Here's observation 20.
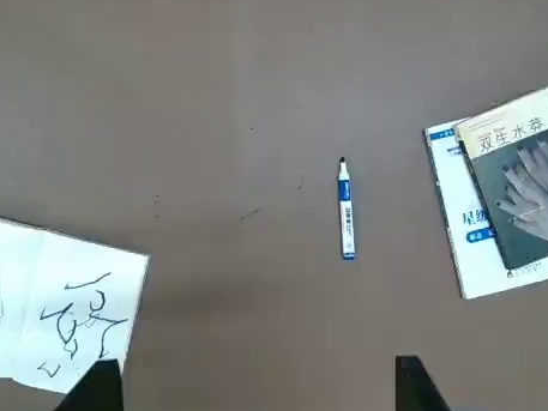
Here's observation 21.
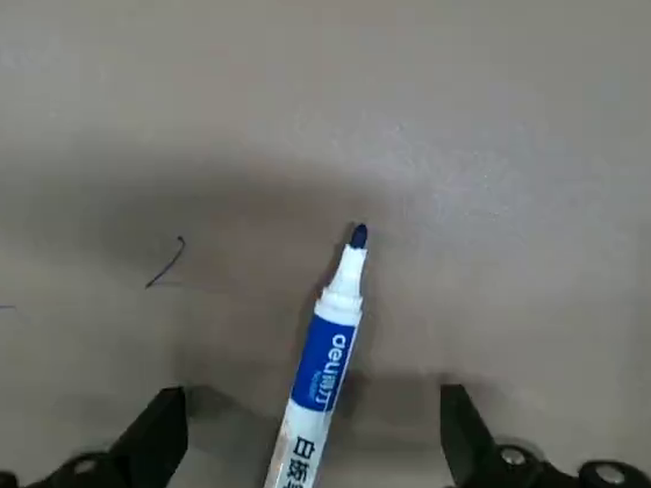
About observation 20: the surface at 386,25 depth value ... 24 inches
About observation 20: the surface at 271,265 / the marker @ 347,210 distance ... 5 inches
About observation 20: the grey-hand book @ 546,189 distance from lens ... 23 inches
